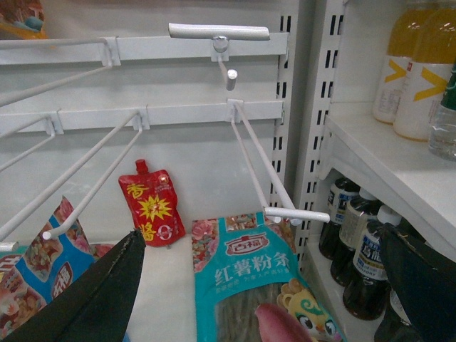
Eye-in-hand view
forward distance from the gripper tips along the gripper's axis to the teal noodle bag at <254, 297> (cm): 19.1
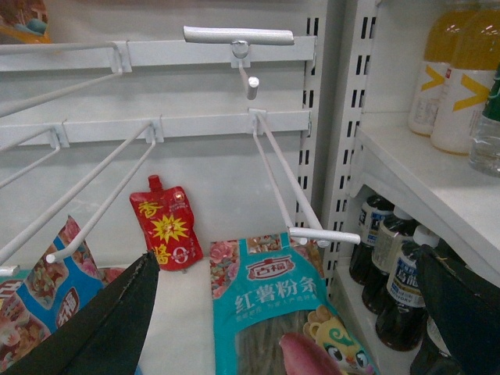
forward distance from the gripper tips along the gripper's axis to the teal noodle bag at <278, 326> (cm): 19.1
